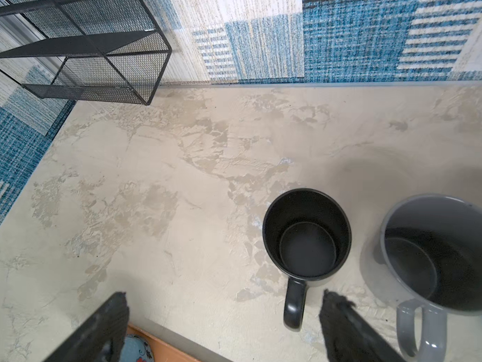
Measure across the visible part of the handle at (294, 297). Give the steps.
True size ≈ 4.4 cm
Edge pixels: (290, 328), (298, 279)
Size in the image = √((298 − 290)² + (328 − 279)²) = 50 px
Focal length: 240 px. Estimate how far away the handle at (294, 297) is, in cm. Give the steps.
Distance from the camera = focal length × true size ÷ size in the image = 240 × 4.4 ÷ 50 = 21.1 cm
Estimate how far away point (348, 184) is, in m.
0.323
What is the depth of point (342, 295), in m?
0.275
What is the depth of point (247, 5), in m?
0.366
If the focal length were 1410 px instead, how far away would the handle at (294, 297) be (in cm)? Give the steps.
Distance from the camera = focal length × true size ÷ size in the image = 1410 × 4.4 ÷ 50 = 124.1 cm
